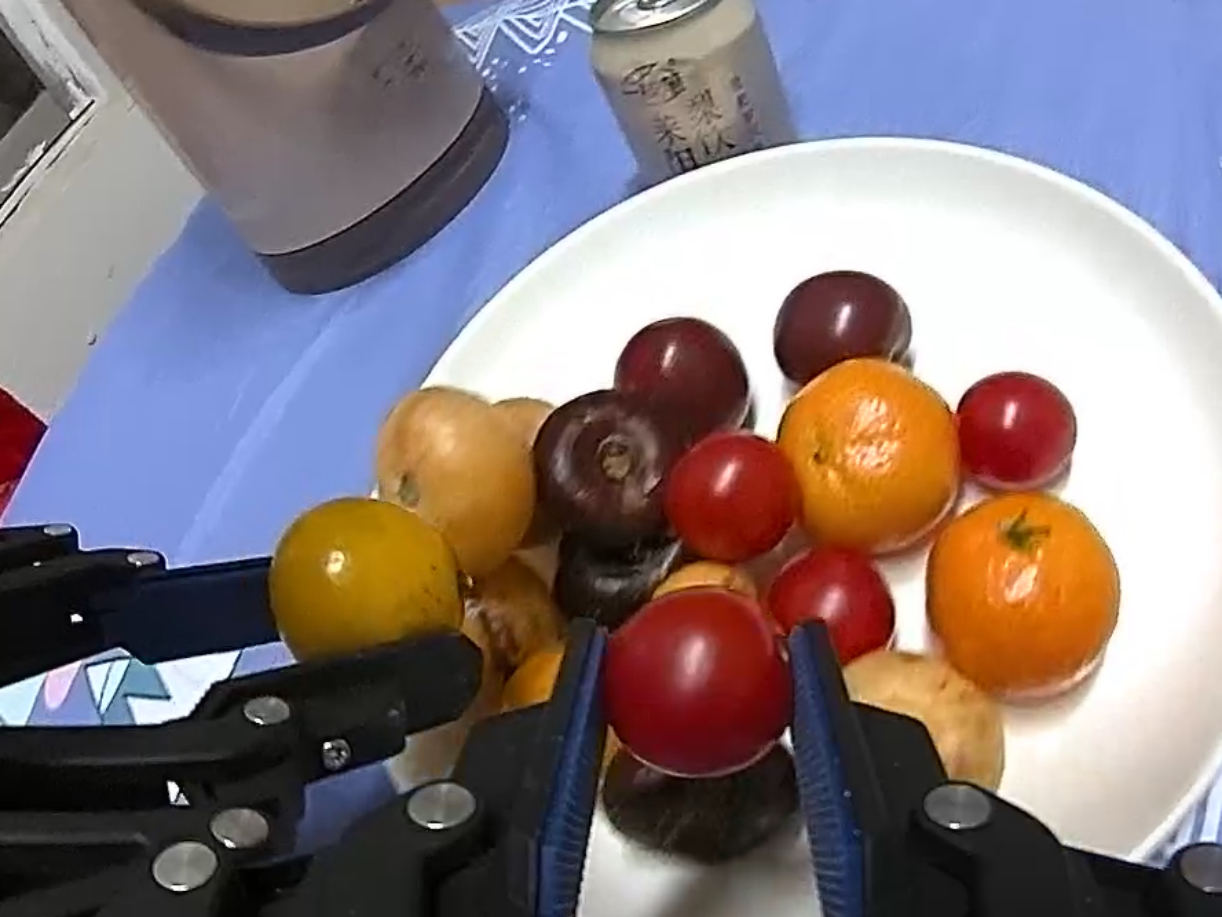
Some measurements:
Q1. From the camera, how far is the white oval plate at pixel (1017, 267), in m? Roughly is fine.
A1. 0.25 metres

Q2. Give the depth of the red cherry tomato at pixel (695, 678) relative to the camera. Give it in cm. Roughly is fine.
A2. 11 centimetres

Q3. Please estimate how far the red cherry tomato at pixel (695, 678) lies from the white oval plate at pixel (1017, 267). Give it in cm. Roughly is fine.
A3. 19 centimetres

